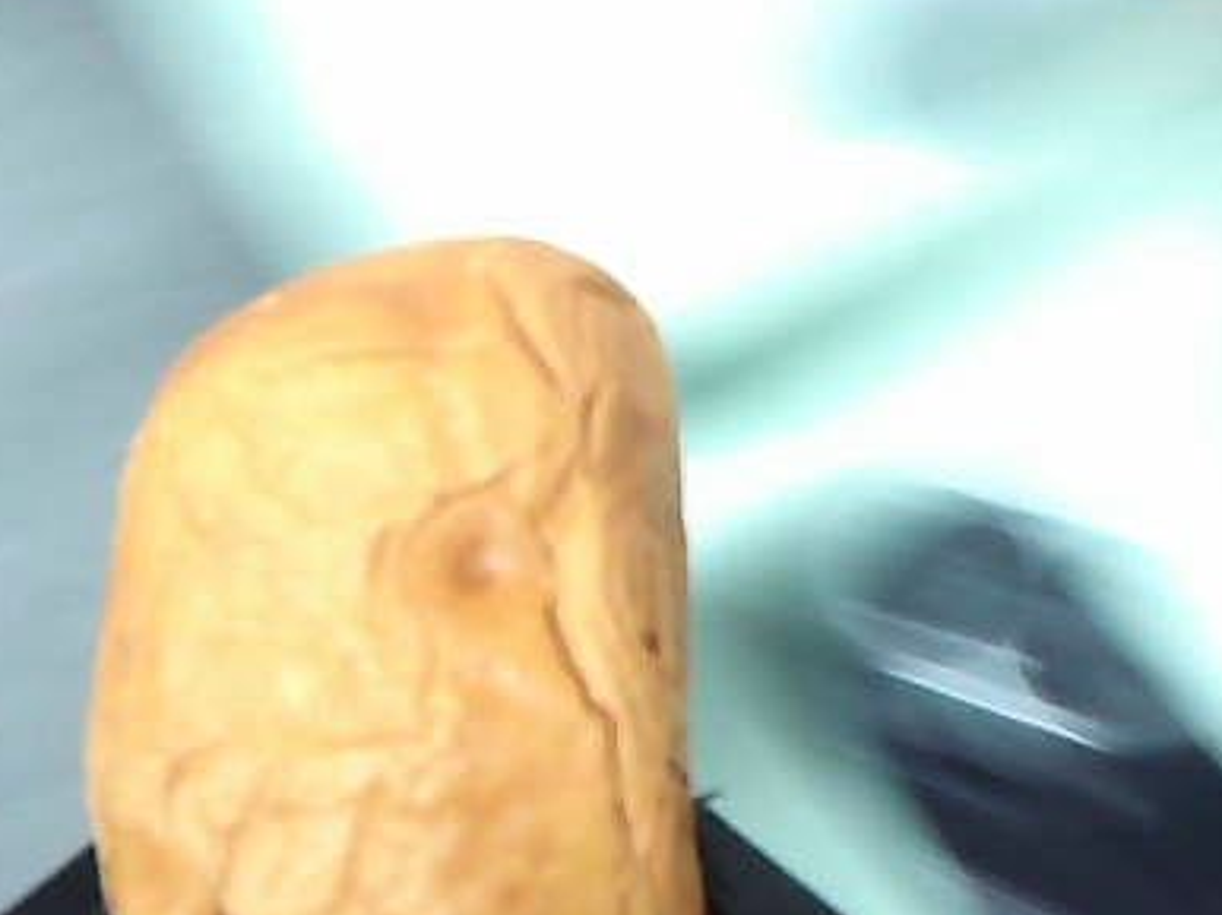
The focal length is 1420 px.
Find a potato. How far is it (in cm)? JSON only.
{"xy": [394, 805], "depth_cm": 9.0}
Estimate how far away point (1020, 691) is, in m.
0.200
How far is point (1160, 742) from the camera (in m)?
0.197
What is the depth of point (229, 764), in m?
0.093
